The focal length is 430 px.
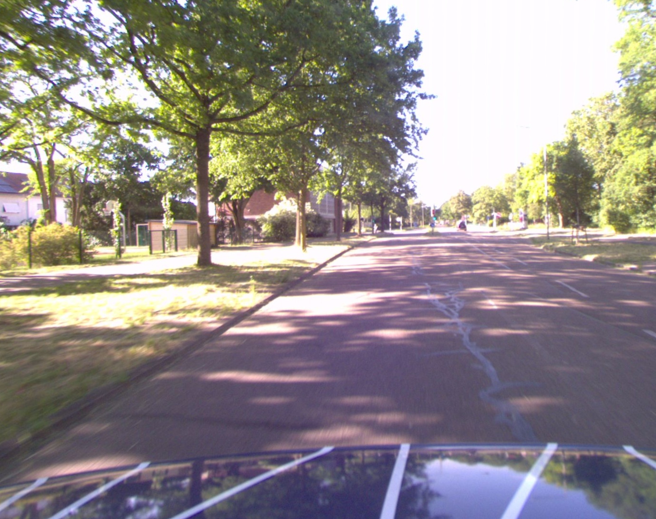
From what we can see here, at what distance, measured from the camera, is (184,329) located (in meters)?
7.88

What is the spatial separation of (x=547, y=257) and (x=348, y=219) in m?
60.2

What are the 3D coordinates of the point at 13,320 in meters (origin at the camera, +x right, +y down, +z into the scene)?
(-5.75, 1.09, 9.56)

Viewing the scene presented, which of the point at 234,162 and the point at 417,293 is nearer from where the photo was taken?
the point at 417,293

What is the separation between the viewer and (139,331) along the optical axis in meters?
7.72

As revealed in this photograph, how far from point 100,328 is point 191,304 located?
2.13m

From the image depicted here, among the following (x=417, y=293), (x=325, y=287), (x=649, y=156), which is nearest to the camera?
(x=417, y=293)

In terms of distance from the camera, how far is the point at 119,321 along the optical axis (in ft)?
28.5

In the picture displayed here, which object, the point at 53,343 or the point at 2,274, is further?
the point at 2,274

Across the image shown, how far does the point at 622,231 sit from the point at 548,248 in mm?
15669

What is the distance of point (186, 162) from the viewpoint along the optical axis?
1470 inches

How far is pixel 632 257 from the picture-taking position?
49.5 feet

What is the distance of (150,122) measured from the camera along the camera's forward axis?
16444 mm

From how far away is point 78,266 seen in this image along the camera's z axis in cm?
2166

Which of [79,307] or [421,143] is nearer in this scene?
[79,307]

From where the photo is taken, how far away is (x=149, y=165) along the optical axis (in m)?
46.9

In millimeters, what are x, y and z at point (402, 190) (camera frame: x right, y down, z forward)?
(13299, -11874, 72964)

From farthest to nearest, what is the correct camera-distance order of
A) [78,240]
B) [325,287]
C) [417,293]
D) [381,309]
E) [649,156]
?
1. [649,156]
2. [78,240]
3. [325,287]
4. [417,293]
5. [381,309]

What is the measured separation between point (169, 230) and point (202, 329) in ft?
79.7

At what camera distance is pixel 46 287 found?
48.0 feet

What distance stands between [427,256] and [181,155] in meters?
27.0

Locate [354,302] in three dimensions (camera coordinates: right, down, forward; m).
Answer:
(0.66, 0.91, 9.45)

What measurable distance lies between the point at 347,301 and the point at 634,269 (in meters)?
10.3
